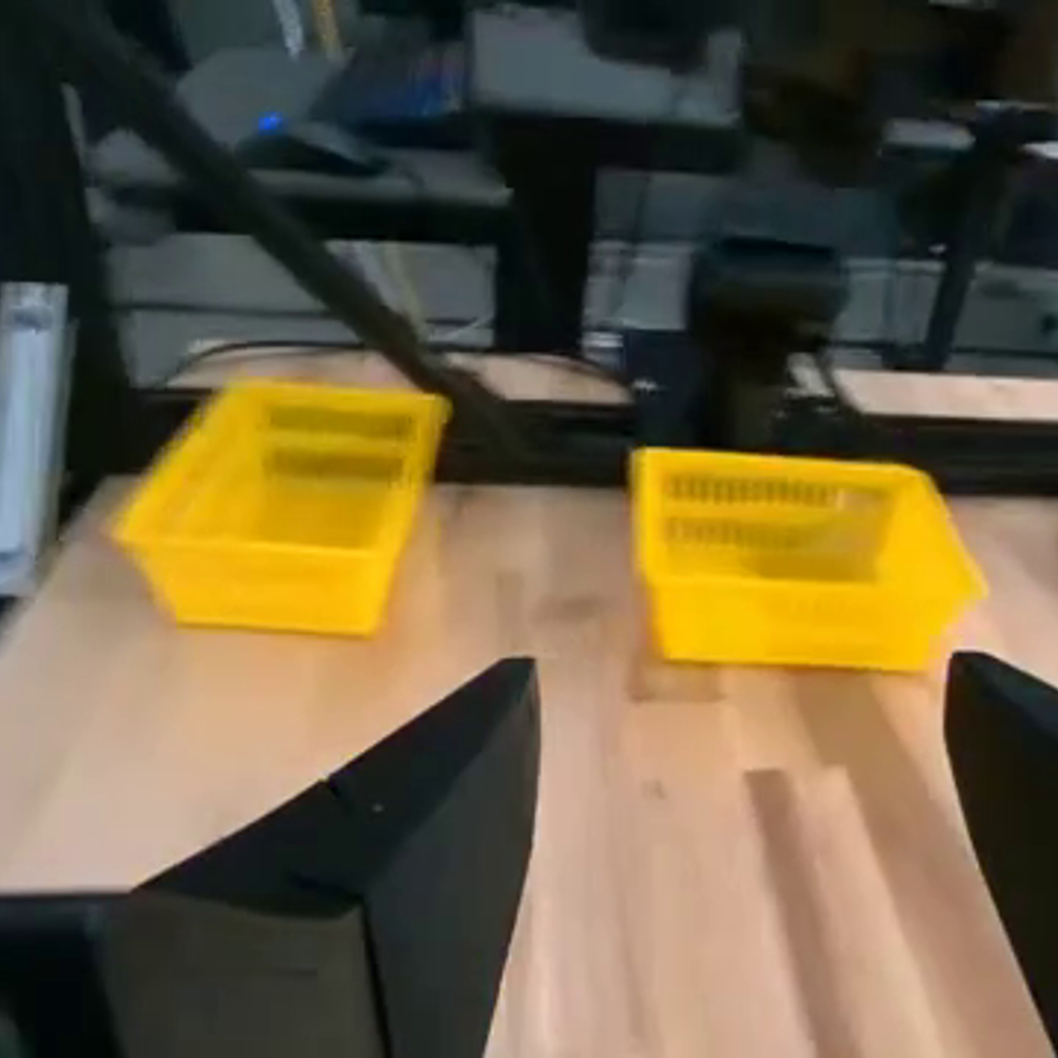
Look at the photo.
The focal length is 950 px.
Ignore everything else; how wide is the yellow basket located at (298, 571)?
a) 119 mm
b) 217 mm
Answer: a) 119 mm
Depth estimate for the yellow basket located at (298, 571), please.
a) 216 mm
b) 413 mm
Answer: b) 413 mm
